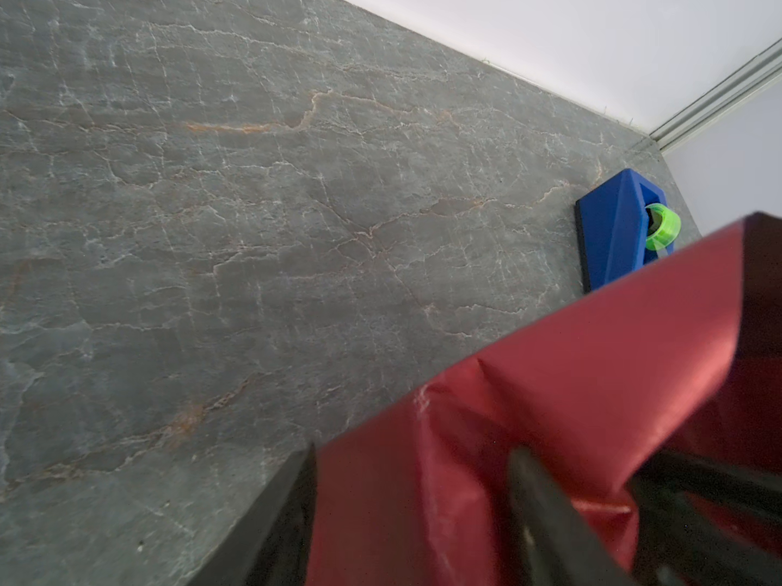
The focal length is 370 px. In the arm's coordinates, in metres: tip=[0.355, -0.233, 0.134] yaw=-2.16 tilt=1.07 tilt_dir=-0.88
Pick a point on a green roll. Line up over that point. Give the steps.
Green roll: pixel (663, 230)
Where the gripper would land: (400, 476)
Error right in the picture ≈ 0.301 m
Error up in the picture ≈ 0.194 m
Picture right, in the arm's axes = (cos(yaw), sin(yaw)) = (cos(-2.16), sin(-2.16)) = (-0.556, -0.831)
Picture up, in the arm's axes = (-sin(yaw), cos(yaw)) = (0.831, -0.556)
Move = error right * picture right + error up * picture up = 0.301 * (-0.556, -0.831) + 0.194 * (0.831, -0.556) = (-0.006, -0.358) m
Goal = tip + move = (0.355, -0.233) + (-0.006, -0.358) = (0.349, -0.591) m
Distance to move = sqrt((-0.006)^2 + (-0.358)^2) = 0.358 m
Lined up to begin with (within 0.02 m)? 0.358 >= 0.02, so no
